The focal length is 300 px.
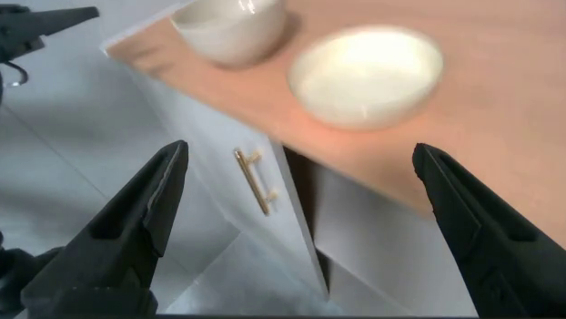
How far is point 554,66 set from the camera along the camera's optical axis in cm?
24.4

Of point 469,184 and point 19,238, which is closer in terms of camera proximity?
point 469,184

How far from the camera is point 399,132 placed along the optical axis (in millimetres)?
225

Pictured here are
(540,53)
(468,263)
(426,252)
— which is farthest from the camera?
(426,252)

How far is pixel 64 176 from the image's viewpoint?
0.642 meters

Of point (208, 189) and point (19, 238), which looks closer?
point (19, 238)

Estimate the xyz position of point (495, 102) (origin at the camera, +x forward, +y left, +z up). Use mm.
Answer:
(228, -163, 44)

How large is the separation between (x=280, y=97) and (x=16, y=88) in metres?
0.545

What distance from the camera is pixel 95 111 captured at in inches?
24.86

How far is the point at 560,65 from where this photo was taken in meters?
0.244

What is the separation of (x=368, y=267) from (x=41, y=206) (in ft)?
2.251

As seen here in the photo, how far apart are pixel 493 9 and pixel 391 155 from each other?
0.862ft

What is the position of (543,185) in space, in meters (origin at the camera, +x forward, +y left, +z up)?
(0.173, -0.151, -0.015)

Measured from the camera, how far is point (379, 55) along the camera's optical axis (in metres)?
0.302

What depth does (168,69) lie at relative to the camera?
392 millimetres

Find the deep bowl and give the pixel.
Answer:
[231,22]

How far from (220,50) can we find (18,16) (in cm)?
22.3

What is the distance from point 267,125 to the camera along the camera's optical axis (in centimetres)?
26.6

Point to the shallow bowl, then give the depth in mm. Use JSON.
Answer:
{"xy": [367, 72], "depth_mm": 295}
